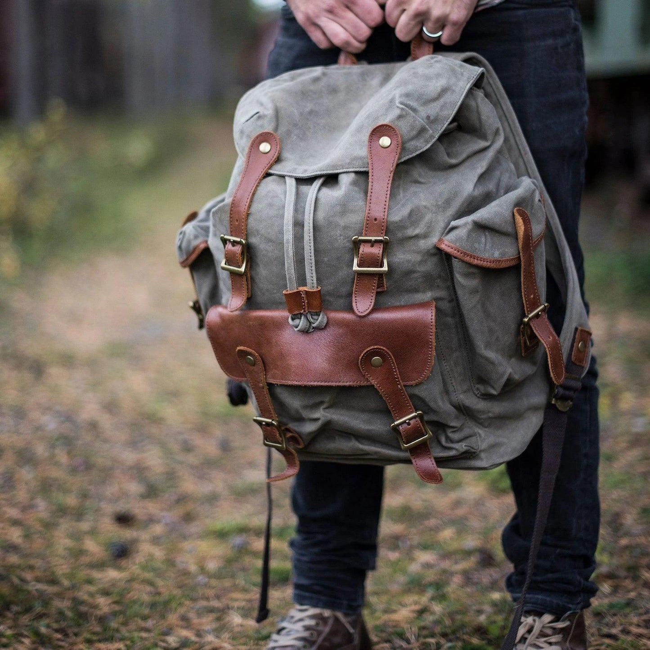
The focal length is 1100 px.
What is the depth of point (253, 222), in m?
1.142
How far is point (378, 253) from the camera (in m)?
1.096
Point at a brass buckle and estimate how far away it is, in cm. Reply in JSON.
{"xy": [528, 323], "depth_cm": 114.0}
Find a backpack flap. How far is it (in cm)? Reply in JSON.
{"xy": [353, 113], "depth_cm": 121.0}
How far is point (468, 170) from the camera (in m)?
1.128
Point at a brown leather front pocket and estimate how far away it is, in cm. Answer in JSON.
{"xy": [325, 344], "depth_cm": 112.2}
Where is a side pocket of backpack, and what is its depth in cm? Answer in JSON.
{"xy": [495, 289], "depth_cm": 112.4}
